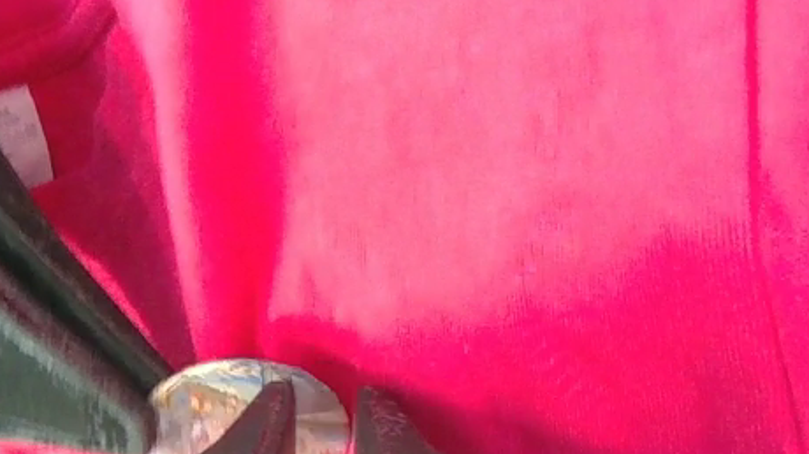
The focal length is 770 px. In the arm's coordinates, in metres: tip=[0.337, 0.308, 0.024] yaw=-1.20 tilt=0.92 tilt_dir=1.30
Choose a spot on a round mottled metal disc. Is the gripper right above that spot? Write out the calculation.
Round mottled metal disc: pixel (201, 400)
Spot straight below the gripper: (322, 400)
Error right in the image ≈ -0.015 m
Error up in the image ≈ -0.001 m
Image right, in the arm's axes = (cos(yaw), sin(yaw)) = (cos(-1.20), sin(-1.20)) = (0.362, -0.932)
Image up, in the arm's axes = (-sin(yaw), cos(yaw)) = (0.932, 0.362)
Move = error right * image right + error up * image up = -0.015 * (0.362, -0.932) + (-0.001) * (0.932, 0.362) = (-0.006, 0.014) m
Goal = tip + move = (0.337, 0.308) + (-0.006, 0.014) = (0.331, 0.322) m
Distance to move = sqrt((-0.006)^2 + 0.014^2) = 0.015 m
Lined up (within 0.02 m)? 0.015 < 0.02, so yes
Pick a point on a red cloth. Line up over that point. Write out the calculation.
Red cloth: pixel (598, 162)
Spot straight below the gripper: (322, 400)
Error right in the image ≈ 0.049 m
Error up in the image ≈ 0.053 m
Image right, in the arm's axes = (cos(yaw), sin(yaw)) = (cos(-1.20), sin(-1.20)) = (0.362, -0.932)
Image up, in the arm's axes = (-sin(yaw), cos(yaw)) = (0.932, 0.362)
Move = error right * image right + error up * image up = 0.049 * (0.362, -0.932) + 0.053 * (0.932, 0.362) = (0.067, -0.026) m
Goal = tip + move = (0.337, 0.308) + (0.067, -0.026) = (0.404, 0.282) m
Distance to move = sqrt(0.067^2 + (-0.026)^2) = 0.072 m
Lined up before the move (within 0.02 m)? 0.072 >= 0.02, so no
